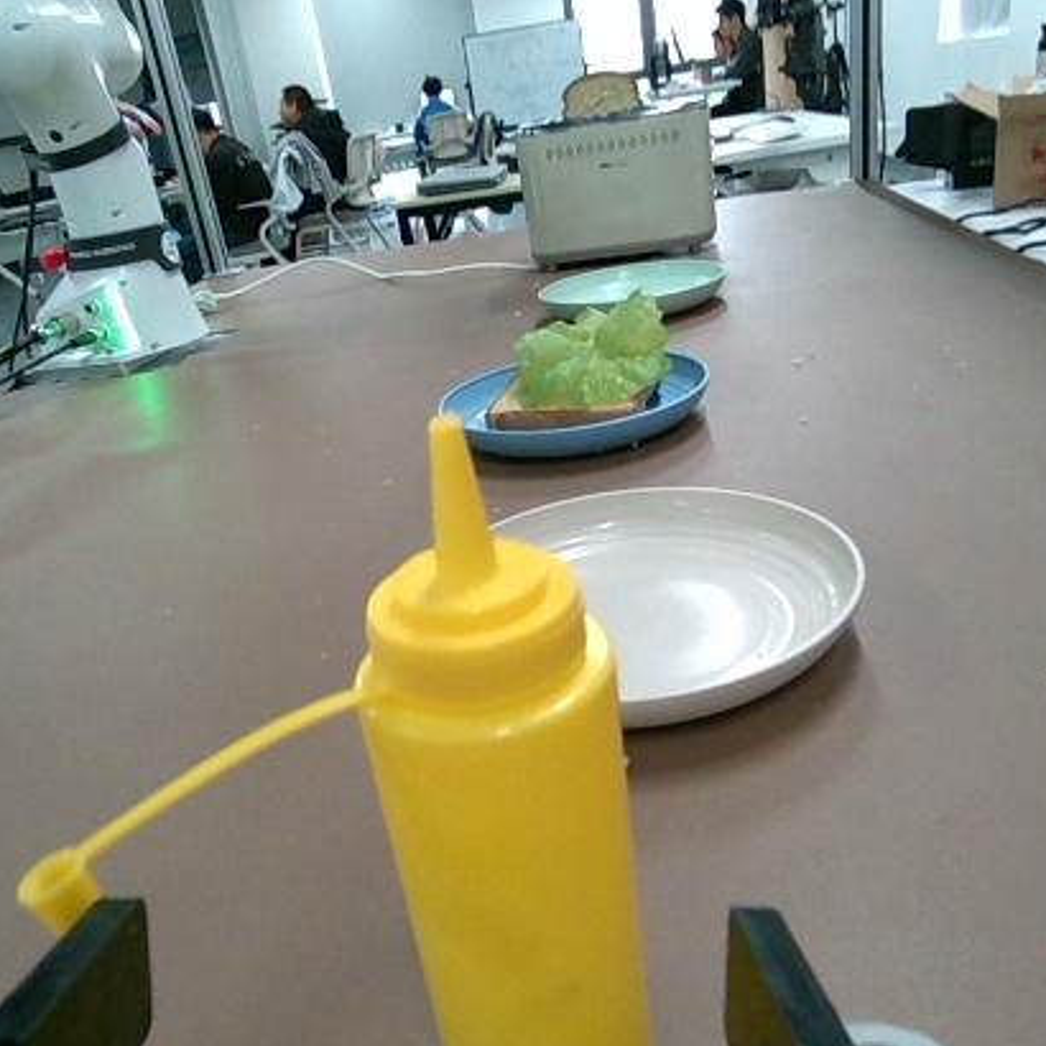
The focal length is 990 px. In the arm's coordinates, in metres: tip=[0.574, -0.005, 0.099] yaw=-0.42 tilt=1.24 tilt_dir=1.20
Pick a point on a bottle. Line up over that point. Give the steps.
Bottle: pixel (486, 677)
Spot straight below the gripper: below the picture
Error right in the picture ≈ 0.014 m
Error up in the picture ≈ 0.014 m
Picture right, in the arm's axes = (cos(yaw), sin(yaw)) = (cos(-0.42), sin(-0.42)) = (0.913, -0.408)
Picture up, in the arm's axes = (-sin(yaw), cos(yaw)) = (0.408, 0.913)
Move = error right × picture right + error up × picture up = 0.014 × (0.913, -0.408) + 0.014 × (0.408, 0.913) = (0.018, 0.007) m
Goal = tip + move = (0.574, -0.005) + (0.018, 0.007) = (0.592, 0.002) m
Distance to move = √(0.018² + 0.007²) = 0.019 m
Already lined up (within 0.02 m)? 0.019 < 0.02, so yes
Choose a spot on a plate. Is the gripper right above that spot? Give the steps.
Plate: pixel (723, 590)
Spot straight below the gripper: below the picture
Error right in the picture ≈ 0.097 m
Error up in the picture ≈ 0.279 m
Picture right, in the arm's axes = (cos(yaw), sin(yaw)) = (cos(-0.42), sin(-0.42)) = (0.913, -0.408)
Picture up, in the arm's axes = (-sin(yaw), cos(yaw)) = (0.408, 0.913)
Move = error right × picture right + error up × picture up = 0.097 × (0.913, -0.408) + 0.279 × (0.408, 0.913) = (0.202, 0.215) m
Goal = tip + move = (0.574, -0.005) + (0.202, 0.215) = (0.776, 0.210) m
Distance to move = √(0.202² + 0.215²) = 0.295 m
Lined up (within 0.02 m)? 0.295 ≥ 0.02, so no
